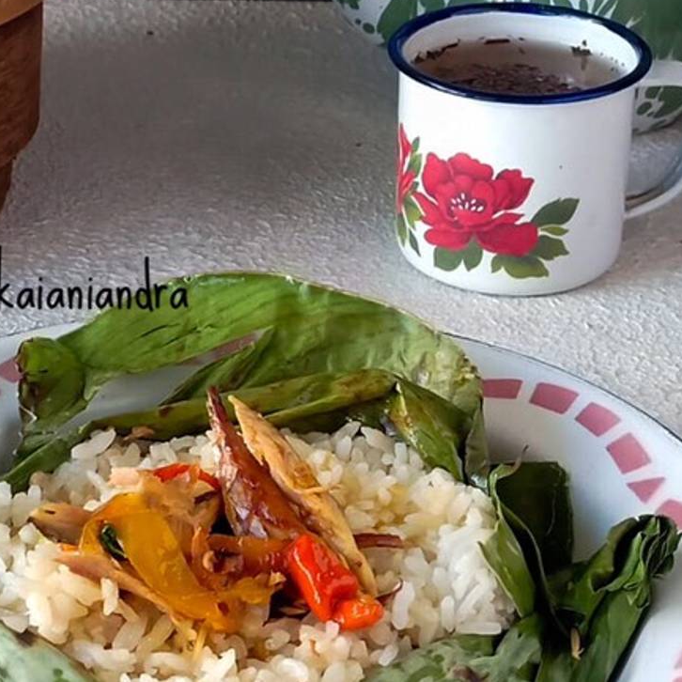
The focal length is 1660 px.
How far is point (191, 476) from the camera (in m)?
0.52
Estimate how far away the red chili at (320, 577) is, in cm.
47.6
